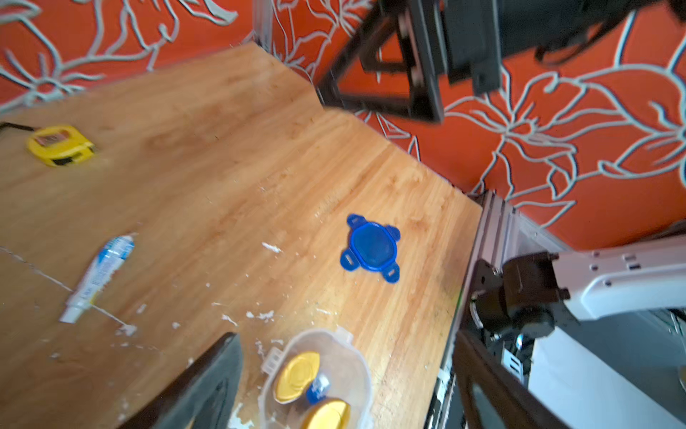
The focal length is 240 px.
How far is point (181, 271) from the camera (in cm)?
30.9
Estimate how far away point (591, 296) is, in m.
0.26
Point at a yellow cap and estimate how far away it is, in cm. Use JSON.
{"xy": [298, 373], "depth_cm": 18.7}
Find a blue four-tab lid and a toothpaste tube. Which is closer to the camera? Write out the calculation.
Blue four-tab lid: at (372, 251), depth ~ 40.3 cm
Toothpaste tube: at (113, 255), depth ~ 28.3 cm
Comparison: 28.3 < 40.3
Answer: toothpaste tube
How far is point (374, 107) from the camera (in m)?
0.16
